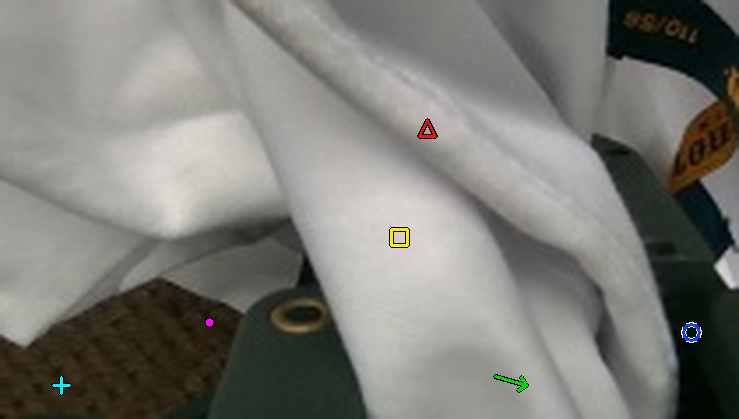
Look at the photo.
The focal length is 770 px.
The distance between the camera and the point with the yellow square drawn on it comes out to 7.3 centimetres.
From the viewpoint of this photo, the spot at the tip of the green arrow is 6.7 centimetres away.
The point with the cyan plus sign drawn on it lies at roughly 35.1 centimetres from the camera.
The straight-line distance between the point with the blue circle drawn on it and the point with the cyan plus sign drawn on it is 32.7 centimetres.
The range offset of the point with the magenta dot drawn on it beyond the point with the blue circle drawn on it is 26.8 centimetres.
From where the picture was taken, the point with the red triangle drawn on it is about 7.1 centimetres away.
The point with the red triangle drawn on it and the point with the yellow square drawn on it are 1.1 centimetres apart.
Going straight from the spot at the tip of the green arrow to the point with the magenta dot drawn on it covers 29.4 centimetres.
